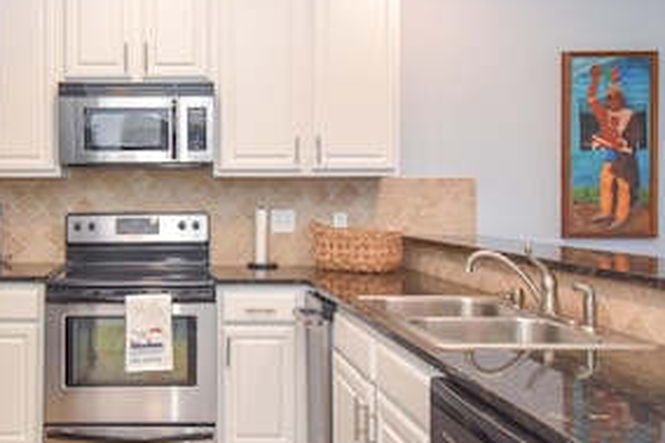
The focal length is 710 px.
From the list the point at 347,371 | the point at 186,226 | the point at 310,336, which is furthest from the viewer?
the point at 186,226

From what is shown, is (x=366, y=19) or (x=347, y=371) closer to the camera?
(x=347, y=371)

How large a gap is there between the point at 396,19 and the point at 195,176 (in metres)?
1.22

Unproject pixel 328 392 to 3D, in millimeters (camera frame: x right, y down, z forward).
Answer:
(-32, 642, 2735)

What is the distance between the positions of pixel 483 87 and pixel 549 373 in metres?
2.55

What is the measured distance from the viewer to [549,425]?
4.04 ft

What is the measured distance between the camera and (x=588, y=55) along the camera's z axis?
3.97 meters

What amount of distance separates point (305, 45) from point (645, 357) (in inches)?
82.7

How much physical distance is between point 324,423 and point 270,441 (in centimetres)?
38

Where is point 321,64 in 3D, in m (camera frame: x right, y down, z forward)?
(-0.07, -0.73, 3.37)

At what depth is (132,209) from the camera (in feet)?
11.4

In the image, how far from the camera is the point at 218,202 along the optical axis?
3.58m

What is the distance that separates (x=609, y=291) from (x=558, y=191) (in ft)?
6.54

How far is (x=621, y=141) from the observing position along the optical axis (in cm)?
400

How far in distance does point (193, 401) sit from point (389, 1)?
2.04 meters

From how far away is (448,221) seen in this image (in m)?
3.87

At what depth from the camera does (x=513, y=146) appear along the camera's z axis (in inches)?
155

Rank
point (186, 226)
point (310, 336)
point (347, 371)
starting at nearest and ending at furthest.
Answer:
point (347, 371), point (310, 336), point (186, 226)

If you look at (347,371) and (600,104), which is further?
(600,104)

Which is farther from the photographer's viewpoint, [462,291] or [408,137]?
[408,137]

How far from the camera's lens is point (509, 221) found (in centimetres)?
394

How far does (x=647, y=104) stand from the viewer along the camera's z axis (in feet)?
13.2

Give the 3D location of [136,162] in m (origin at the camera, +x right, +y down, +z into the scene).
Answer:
(-0.89, -0.27, 3.12)
